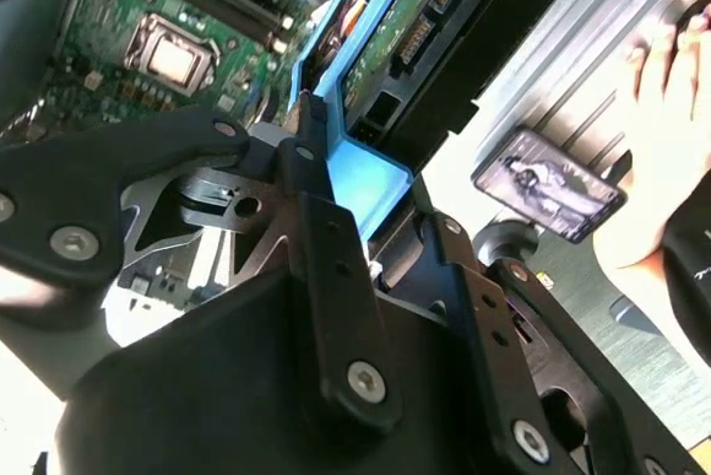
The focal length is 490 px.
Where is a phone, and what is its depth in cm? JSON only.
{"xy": [527, 173], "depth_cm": 48.8}
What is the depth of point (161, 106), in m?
0.442
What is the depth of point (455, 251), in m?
0.114
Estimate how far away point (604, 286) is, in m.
1.783
